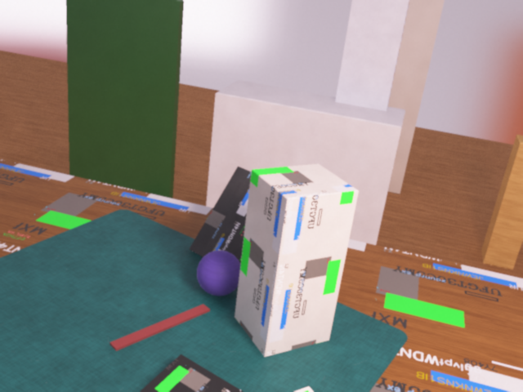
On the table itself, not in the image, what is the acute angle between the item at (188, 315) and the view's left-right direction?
43°

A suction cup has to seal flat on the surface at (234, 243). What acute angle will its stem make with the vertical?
51°

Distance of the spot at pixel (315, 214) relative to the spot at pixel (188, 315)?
24.8 centimetres

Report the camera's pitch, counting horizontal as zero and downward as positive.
24°

